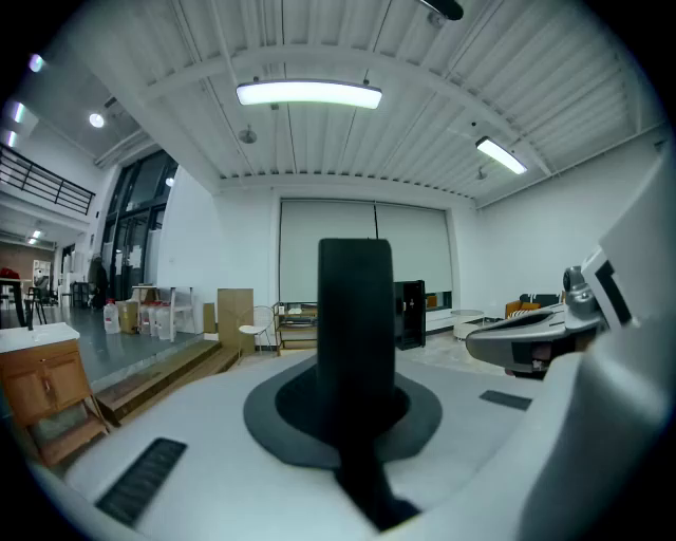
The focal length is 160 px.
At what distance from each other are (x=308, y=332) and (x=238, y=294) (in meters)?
1.31

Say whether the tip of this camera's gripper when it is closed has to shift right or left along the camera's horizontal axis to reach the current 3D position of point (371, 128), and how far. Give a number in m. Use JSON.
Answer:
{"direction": "right", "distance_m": 0.435}

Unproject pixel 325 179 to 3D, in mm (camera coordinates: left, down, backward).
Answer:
(201, -1643, -2611)

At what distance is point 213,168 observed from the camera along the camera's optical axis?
2.04 meters

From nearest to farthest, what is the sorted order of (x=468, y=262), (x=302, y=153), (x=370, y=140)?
(x=370, y=140) < (x=302, y=153) < (x=468, y=262)

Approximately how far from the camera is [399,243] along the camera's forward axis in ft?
10.01

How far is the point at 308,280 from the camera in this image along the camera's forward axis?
273.1 cm

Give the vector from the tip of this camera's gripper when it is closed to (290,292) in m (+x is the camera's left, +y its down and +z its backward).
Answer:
(0.798, 0.304, -2.556)

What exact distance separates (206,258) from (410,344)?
3.71 metres

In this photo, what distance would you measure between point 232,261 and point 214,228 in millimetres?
720

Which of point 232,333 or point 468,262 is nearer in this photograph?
point 232,333

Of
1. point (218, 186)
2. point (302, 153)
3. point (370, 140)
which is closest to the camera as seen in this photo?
point (370, 140)

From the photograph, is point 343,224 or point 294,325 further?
point 343,224

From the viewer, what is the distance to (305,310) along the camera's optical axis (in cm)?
237.5

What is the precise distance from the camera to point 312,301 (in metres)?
2.71

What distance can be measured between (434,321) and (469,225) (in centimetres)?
256.0

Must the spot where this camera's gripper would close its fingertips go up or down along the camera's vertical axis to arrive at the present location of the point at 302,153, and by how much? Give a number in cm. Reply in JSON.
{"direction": "up", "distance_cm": 186.4}

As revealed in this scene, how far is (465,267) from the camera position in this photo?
10.051ft

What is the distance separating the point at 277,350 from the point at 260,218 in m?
2.15

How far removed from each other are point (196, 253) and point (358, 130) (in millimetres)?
3197

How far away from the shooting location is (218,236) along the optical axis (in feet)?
7.78

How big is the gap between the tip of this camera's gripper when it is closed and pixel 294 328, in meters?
2.39

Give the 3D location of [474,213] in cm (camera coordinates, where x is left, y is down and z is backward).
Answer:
(-360.3, -150.7, -330.2)

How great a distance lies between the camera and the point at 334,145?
196.6cm

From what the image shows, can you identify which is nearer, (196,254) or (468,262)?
(196,254)

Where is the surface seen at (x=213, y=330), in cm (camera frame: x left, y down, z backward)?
(204.9, 98.1, -219.0)

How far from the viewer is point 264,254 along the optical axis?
2.48 m
